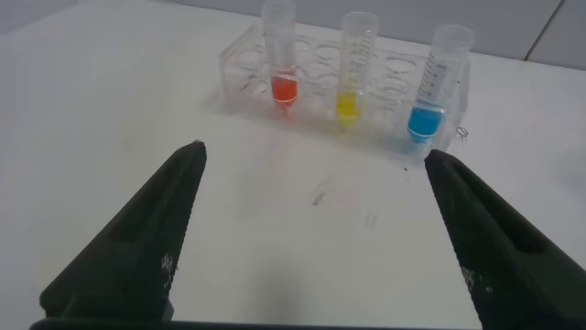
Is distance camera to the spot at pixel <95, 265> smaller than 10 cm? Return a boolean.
True

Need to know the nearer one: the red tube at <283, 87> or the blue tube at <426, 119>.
The blue tube

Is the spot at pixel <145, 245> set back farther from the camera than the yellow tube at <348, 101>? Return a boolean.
False

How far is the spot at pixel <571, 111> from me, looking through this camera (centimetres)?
About 35.4 cm

